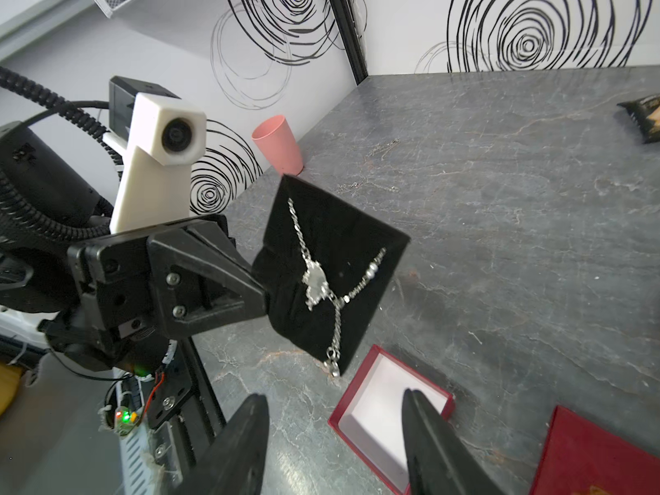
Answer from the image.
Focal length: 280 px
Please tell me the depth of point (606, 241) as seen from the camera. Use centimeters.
27.2 centimeters
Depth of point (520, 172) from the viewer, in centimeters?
36.4 centimeters
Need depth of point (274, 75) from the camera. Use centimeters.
68.7 centimeters
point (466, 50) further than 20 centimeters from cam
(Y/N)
Y
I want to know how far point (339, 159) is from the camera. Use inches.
22.6 inches
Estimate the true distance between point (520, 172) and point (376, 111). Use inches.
14.4 inches
